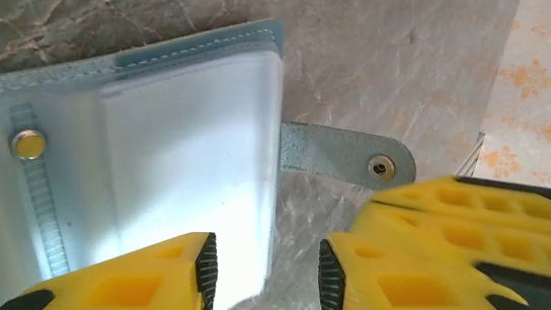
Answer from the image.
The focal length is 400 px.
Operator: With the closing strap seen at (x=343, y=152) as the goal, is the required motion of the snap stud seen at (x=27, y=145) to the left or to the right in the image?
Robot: right
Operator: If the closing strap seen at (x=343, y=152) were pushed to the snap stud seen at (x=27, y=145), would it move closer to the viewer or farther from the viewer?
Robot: closer
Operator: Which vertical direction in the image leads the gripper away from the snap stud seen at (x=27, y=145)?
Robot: down
